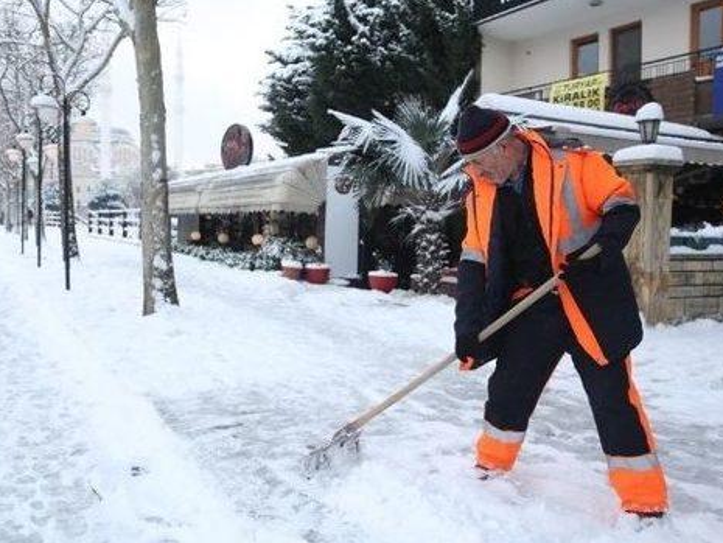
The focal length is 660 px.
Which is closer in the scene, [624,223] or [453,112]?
[624,223]

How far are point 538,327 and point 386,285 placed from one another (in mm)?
8500

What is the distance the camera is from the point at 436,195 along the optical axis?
1043 centimetres

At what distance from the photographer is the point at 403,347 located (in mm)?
7160

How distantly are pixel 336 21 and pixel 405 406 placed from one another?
1459cm

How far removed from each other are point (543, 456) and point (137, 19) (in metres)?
7.05

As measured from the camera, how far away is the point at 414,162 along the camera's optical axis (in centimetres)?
1008

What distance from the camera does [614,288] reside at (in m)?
2.92

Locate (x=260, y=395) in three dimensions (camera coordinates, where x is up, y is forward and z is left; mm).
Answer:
(-937, 4962, 766)

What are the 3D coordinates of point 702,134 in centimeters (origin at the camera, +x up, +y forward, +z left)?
(249, 1244, -614)

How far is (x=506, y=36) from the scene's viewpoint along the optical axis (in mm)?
17908

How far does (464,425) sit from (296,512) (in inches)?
66.0

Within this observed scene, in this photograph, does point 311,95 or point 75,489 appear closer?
point 75,489

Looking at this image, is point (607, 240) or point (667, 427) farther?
point (667, 427)

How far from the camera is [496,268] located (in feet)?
10.5

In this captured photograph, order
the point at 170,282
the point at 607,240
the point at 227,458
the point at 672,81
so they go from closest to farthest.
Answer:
1. the point at 607,240
2. the point at 227,458
3. the point at 170,282
4. the point at 672,81

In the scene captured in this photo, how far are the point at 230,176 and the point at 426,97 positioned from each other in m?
5.30

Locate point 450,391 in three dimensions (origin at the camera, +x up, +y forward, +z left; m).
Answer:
(-0.95, 5.36, -0.70)

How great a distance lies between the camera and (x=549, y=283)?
2972mm

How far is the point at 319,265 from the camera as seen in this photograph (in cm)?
1286

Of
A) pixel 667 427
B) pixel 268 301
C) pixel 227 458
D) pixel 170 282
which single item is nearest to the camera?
pixel 227 458

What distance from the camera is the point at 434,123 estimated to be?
34.3 feet

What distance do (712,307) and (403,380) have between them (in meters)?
4.68
